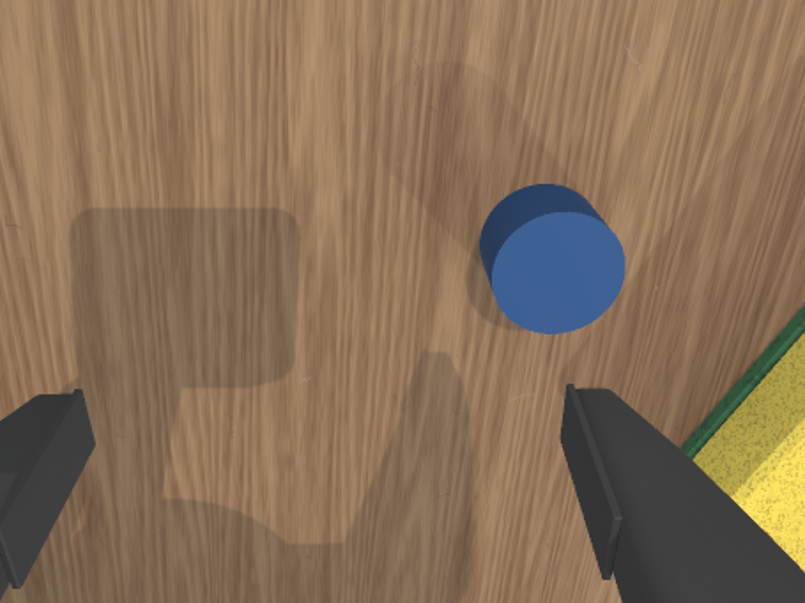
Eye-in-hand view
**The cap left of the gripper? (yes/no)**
No.

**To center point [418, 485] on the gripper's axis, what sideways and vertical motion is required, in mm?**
About 17 mm to the right and 92 mm down.

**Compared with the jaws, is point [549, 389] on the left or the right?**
Right, I think.

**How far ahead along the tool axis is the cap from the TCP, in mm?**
The cap: 65 mm.

